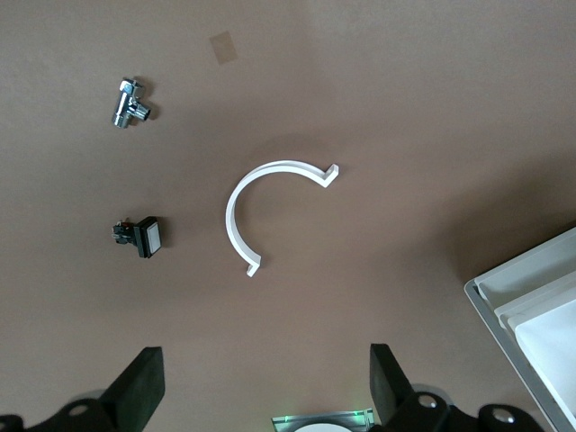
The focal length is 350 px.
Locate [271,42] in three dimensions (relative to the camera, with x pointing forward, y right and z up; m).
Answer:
(0.388, -0.022, 0.198)

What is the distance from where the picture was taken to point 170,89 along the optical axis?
415 millimetres

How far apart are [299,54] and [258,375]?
0.519 m

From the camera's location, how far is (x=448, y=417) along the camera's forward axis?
0.098m

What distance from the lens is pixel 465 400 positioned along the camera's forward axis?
0.621 m

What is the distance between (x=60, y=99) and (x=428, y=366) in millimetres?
674

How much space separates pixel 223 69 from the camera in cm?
40.3

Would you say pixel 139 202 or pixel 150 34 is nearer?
pixel 150 34

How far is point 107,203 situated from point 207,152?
0.167 m

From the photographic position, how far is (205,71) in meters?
0.404

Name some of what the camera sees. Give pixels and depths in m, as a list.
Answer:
- black switch (142, 236): 0.473 m

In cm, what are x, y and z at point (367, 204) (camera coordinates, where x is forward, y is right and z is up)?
(46.8, 10.3, 2.0)

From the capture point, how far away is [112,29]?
38.9cm

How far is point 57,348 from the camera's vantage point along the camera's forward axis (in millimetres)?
609

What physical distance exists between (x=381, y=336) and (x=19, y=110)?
60.1cm

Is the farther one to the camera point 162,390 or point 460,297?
point 460,297

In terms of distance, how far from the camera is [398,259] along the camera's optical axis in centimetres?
50.3

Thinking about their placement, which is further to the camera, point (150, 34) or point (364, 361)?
point (364, 361)
